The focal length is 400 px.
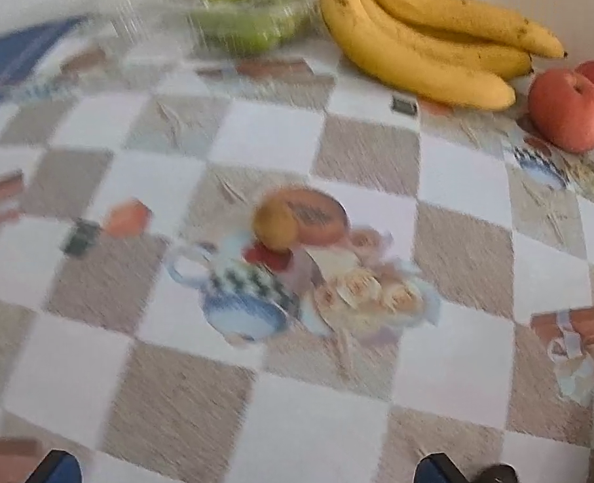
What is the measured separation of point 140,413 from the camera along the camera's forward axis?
0.552 feet

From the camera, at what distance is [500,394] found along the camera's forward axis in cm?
18.0

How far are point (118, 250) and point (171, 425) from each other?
0.107 m

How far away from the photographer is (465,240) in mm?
227

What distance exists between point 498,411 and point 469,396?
0.063 ft

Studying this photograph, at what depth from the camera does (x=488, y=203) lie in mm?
243

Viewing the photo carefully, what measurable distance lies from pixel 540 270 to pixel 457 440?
121mm

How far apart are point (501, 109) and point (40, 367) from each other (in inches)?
15.36

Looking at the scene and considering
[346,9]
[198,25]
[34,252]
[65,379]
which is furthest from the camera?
[198,25]

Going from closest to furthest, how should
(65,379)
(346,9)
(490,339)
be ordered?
(65,379)
(490,339)
(346,9)

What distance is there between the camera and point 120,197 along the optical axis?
23.8 centimetres

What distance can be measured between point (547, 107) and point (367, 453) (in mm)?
292

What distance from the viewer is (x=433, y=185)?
24.7cm

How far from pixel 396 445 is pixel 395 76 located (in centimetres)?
25.6

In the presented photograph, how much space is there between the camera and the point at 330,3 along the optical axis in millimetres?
288

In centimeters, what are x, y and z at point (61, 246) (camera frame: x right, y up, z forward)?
(-14.3, 0.3, 21.9)

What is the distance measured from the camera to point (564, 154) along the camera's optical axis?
284 millimetres

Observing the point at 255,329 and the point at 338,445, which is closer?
the point at 338,445

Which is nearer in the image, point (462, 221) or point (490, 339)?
point (490, 339)

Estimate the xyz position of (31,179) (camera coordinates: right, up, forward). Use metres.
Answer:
(-0.190, 0.056, 0.248)

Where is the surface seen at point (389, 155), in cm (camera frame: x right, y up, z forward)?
(6.1, 5.8, 25.8)

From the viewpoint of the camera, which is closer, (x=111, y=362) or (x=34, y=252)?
(x=111, y=362)

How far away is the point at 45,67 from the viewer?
13.49 inches
